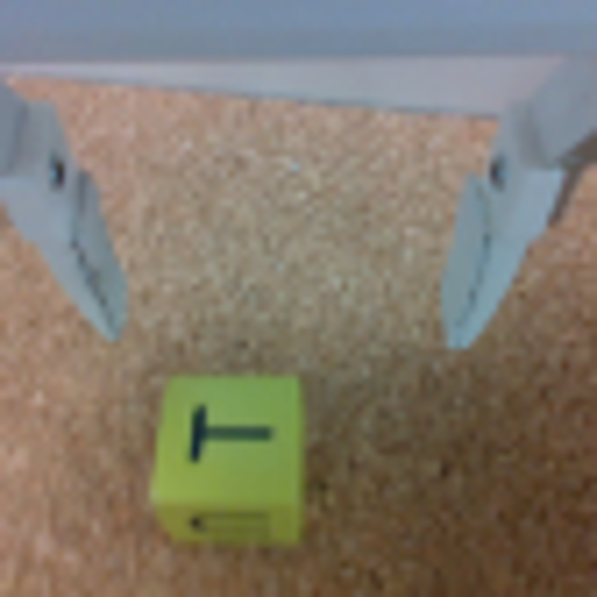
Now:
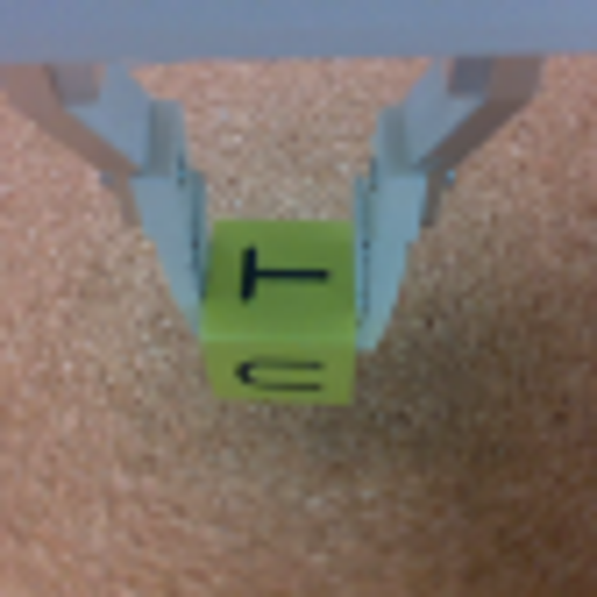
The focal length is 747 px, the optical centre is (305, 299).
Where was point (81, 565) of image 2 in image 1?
out of view
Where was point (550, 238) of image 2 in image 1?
out of view
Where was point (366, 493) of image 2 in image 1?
out of view
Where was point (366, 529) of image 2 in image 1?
out of view
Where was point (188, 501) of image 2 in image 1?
out of view
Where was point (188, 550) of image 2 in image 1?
out of view
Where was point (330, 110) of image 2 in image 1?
[414, 185]
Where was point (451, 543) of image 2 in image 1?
out of view
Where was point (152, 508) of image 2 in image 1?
out of view
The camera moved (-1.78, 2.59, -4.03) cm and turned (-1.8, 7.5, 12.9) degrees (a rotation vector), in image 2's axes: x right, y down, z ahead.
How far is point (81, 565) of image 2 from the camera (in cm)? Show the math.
In image 1: out of view, so can't triangulate
Depth by eye ≈ 22.1 cm
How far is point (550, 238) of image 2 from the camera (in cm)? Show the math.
In image 1: out of view, so can't triangulate
Depth by eye ≈ 27.3 cm
